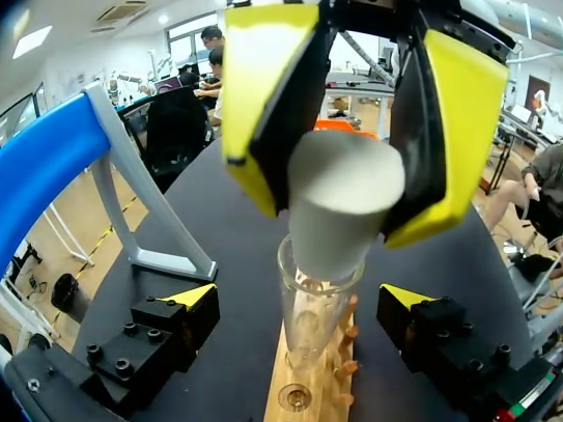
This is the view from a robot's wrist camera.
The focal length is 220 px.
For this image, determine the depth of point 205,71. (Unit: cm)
Maybe 454 cm.
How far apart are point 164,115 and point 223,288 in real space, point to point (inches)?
Looks like 37 in.
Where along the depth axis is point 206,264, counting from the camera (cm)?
27 cm, roughly.
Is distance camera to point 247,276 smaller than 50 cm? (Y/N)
Y
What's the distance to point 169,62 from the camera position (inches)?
It's about 95 in away.
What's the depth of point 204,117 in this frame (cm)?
I'd say 97 cm.
